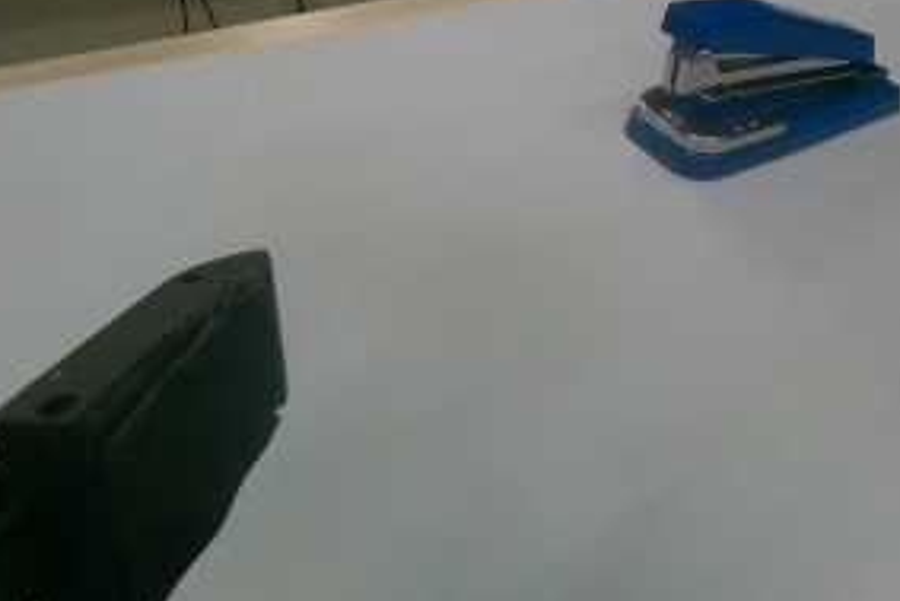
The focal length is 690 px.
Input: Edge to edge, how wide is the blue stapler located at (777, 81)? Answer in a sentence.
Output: It measures about 6.5 cm.
